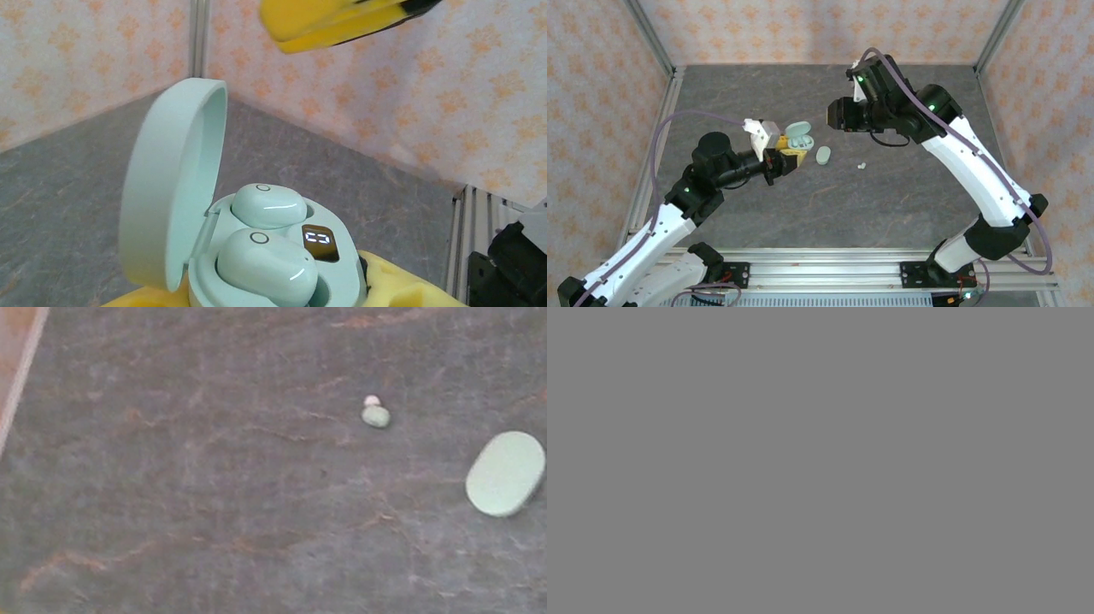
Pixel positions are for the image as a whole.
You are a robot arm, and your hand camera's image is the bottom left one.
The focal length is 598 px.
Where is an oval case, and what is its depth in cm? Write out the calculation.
Pixel: (506, 473)
Opposite edges: (480, 511), (531, 436)
Size in pixels = √((531 - 480)² + (511 - 436)²) = 91 px
Physical size ≈ 6.0 cm
Distance from the camera = focal length × physical size / size in pixels = 598 × 6.0 / 91 = 39.4 cm
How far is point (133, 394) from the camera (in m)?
0.59
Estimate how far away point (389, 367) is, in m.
0.47
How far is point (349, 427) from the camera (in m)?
0.48
